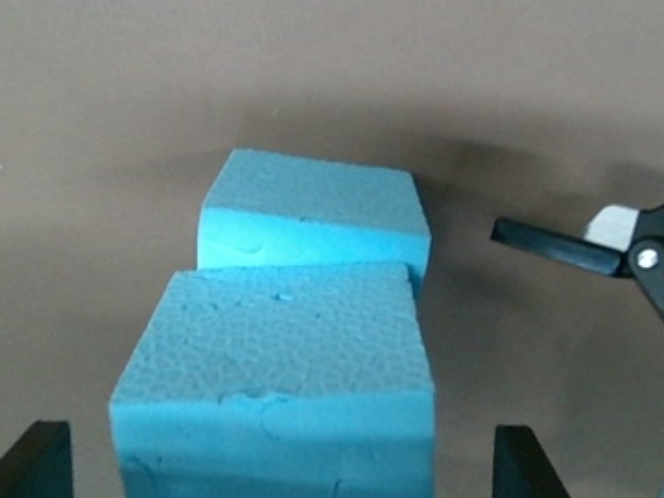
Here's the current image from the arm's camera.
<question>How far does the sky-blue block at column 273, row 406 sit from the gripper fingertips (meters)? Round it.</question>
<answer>0.05 m.</answer>
